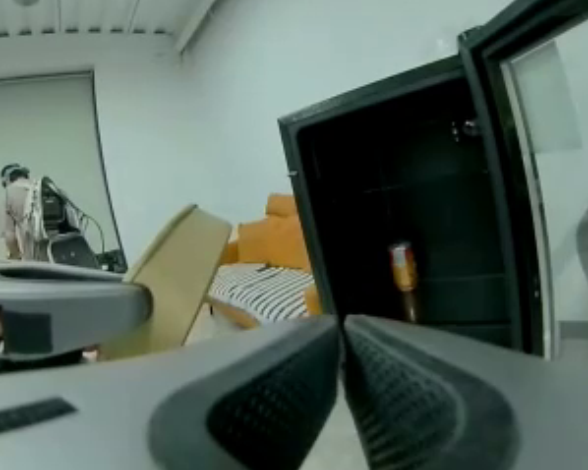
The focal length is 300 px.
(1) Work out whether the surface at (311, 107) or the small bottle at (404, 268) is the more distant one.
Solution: The small bottle at (404, 268).
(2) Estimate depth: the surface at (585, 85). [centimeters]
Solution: 15.9 cm.
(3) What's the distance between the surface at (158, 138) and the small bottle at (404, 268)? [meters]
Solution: 3.047 m.
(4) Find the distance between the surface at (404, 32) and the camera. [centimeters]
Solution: 99.9 cm.
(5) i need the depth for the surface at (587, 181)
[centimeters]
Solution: 19.6 cm.
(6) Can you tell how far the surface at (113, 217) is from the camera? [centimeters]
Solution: 287.7 cm.
